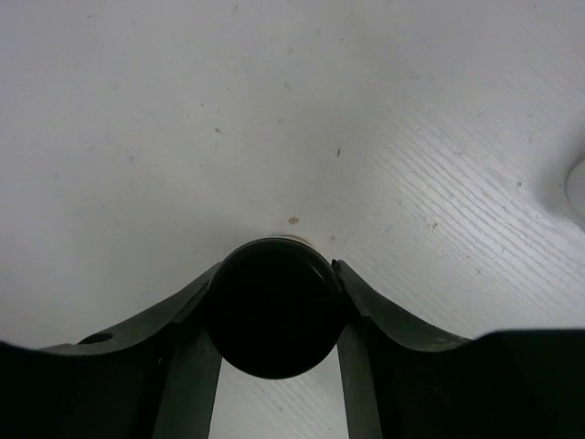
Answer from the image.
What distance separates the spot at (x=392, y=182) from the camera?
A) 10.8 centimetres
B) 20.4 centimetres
B
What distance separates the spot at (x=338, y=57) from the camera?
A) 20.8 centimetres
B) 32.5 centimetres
A
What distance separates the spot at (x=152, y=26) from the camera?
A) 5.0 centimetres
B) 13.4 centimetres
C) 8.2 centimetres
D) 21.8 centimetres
D
